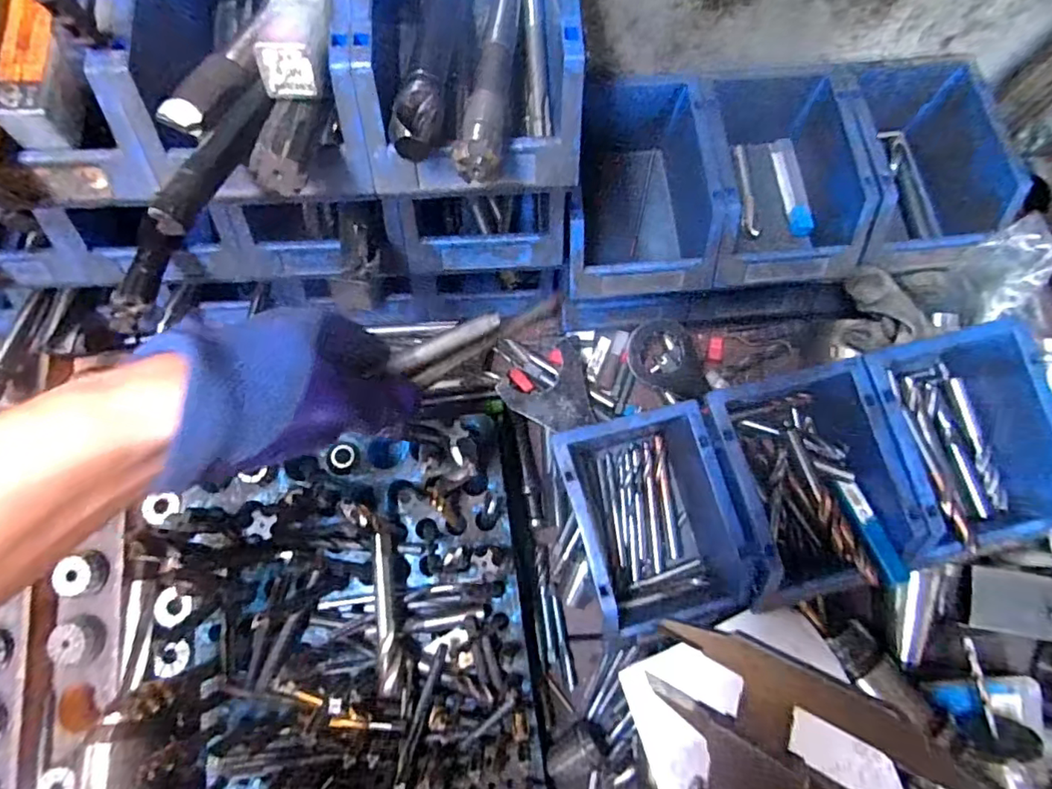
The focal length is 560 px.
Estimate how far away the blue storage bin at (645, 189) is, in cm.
42.3
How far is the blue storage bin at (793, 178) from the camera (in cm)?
42.4
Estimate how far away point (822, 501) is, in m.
0.346
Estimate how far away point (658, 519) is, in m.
0.365
